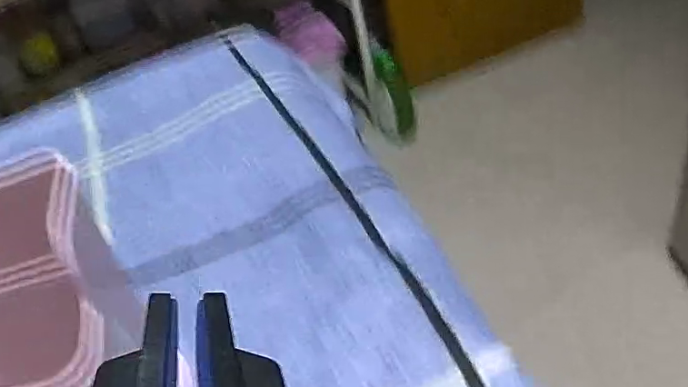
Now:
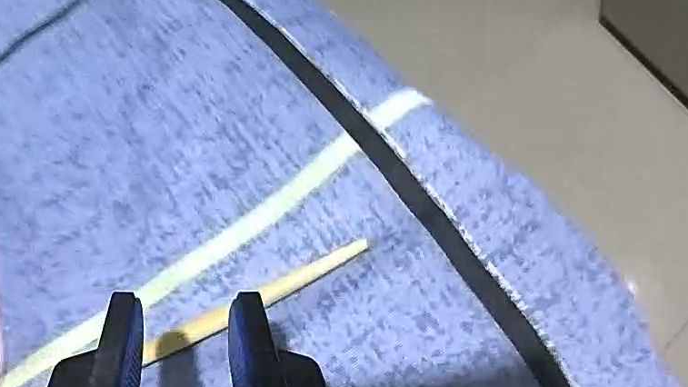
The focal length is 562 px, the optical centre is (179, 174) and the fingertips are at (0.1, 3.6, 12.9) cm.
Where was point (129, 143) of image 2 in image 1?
[315, 350]
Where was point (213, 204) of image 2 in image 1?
out of view
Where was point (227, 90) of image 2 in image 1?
[386, 325]
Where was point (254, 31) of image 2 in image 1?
[408, 285]
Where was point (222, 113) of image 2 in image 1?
[381, 341]
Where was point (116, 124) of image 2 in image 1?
[306, 333]
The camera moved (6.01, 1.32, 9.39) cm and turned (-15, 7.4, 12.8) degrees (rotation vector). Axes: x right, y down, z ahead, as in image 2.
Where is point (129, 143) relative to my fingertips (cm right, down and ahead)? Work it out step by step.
Same point in image 1: (315, 350)
Lens distortion: too large to triangulate
Depth ≈ 19.9 cm
Right of the camera = (x − centre x) × depth / focal length = (129 − 179) × 19.9 / 562 = -1.8 cm
Down from the camera = (y − centre y) × depth / focal length = (143 − 174) × 19.9 / 562 = -1.1 cm
From the fingertips = (right, down, depth) − fingertips = (-1.8, -1.1, 19.9) − (0.1, 3.6, 12.9) = (-1.9, -4.7, 7.0) cm
Would closing now pinch that exact spot? no
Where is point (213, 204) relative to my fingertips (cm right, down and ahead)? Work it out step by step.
Same point in image 1: out of view, so can't triangulate
Depth ≈ 17.3 cm
Right of the camera = (x − centre x) × depth / focal length = (213 − 179) × 17.3 / 562 = 1.0 cm
Down from the camera = (y − centre y) × depth / focal length = (204 − 174) × 17.3 / 562 = 0.9 cm
From the fingertips = (right, down, depth) − fingertips = (1.0, 0.9, 17.3) − (0.1, 3.6, 12.9) = (0.9, -2.7, 4.4) cm
Would closing now pinch that exact spot? no
